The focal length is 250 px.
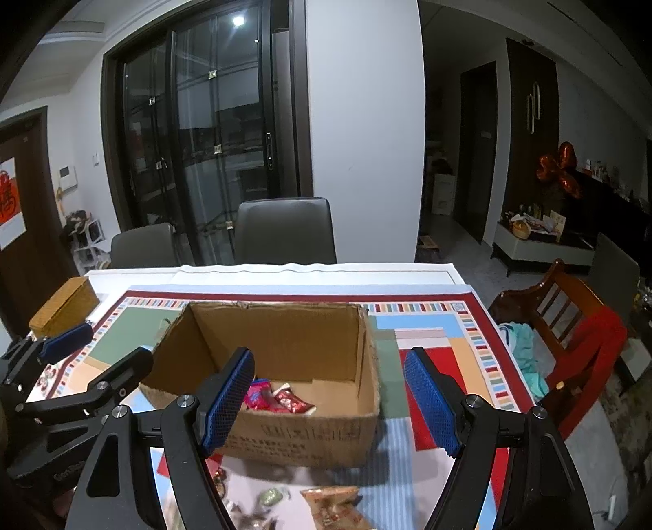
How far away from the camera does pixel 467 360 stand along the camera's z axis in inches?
14.74

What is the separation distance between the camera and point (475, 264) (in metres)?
2.088

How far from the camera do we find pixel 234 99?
43.11 inches

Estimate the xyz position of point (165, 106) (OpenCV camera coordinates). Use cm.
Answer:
(-108.0, -114.5, 108.4)

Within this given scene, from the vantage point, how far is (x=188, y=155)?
1.294 metres

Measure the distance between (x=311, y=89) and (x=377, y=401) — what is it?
4.352ft

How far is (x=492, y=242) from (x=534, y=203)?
65.1 cm

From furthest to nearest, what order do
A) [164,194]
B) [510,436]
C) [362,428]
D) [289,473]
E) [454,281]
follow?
[164,194] > [454,281] > [289,473] > [362,428] > [510,436]

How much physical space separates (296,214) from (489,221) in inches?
89.46

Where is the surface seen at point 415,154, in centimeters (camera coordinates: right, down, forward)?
(44.9, -65.8, 114.2)

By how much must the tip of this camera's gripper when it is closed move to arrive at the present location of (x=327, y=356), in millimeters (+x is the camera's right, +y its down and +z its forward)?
(-5, 67, 201)

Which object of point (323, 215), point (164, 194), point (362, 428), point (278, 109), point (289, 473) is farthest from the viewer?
point (164, 194)

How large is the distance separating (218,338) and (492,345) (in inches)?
18.60

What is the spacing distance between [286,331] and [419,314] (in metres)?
0.296

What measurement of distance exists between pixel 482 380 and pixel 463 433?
36.0cm

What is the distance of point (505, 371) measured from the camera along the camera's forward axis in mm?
337

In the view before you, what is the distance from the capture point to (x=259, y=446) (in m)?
0.206

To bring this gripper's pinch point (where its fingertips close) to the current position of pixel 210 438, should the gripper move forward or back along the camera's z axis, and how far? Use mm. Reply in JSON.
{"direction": "back", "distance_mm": 72}

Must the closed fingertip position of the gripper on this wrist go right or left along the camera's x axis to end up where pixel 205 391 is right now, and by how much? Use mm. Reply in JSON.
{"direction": "left", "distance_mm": 45}

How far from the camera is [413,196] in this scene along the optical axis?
1269 mm

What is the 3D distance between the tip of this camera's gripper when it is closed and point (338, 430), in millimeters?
93

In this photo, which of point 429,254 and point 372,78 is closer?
point 372,78

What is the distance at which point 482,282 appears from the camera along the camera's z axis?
5.983 ft

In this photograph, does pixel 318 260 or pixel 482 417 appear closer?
pixel 482 417

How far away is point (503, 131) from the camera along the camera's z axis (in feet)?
5.435

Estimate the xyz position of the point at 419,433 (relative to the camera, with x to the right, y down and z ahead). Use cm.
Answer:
(12.1, 20.5, 27.9)

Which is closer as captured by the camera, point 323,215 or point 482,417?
point 482,417
